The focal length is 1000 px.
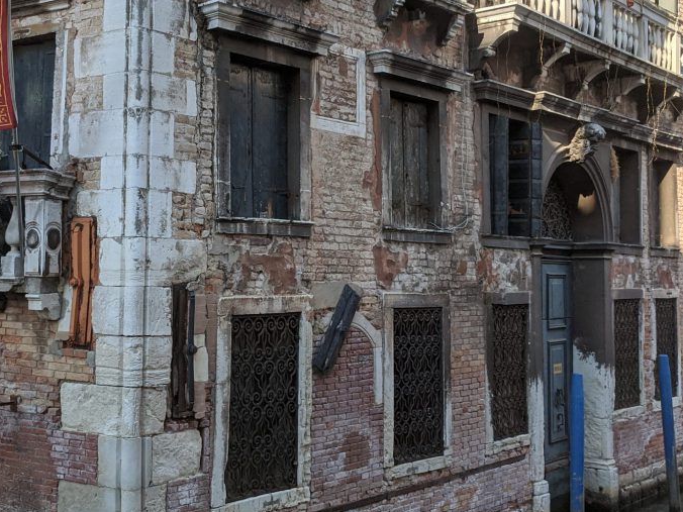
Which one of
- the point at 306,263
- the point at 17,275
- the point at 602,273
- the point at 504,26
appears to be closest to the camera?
the point at 17,275

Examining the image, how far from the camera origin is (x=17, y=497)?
7555mm

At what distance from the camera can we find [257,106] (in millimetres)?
8402

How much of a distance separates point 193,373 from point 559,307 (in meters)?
6.99

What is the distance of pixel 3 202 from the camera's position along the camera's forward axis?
7.44 metres

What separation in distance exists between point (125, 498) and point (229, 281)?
1.87m

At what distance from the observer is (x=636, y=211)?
1456 cm

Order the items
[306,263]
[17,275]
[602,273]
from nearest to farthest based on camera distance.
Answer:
1. [17,275]
2. [306,263]
3. [602,273]

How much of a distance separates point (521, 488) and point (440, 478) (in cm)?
178

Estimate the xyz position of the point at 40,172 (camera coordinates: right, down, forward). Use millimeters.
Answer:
(-2203, -615, 7152)

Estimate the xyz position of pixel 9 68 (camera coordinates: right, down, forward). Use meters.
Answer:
(-2.34, -1.33, 6.83)

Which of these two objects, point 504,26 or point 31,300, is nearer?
point 31,300

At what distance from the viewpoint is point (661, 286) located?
15.1 metres

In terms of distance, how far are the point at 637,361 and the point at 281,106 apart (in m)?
7.83

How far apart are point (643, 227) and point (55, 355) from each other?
9744mm

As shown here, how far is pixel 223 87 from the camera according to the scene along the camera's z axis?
26.1ft

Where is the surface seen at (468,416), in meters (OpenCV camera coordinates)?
(1.30, 1.66, 10.60)

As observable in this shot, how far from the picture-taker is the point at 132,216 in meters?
7.10

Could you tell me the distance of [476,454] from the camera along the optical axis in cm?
1070

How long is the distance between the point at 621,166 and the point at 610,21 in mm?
2363

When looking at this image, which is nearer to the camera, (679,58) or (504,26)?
(504,26)

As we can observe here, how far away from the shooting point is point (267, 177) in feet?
28.0
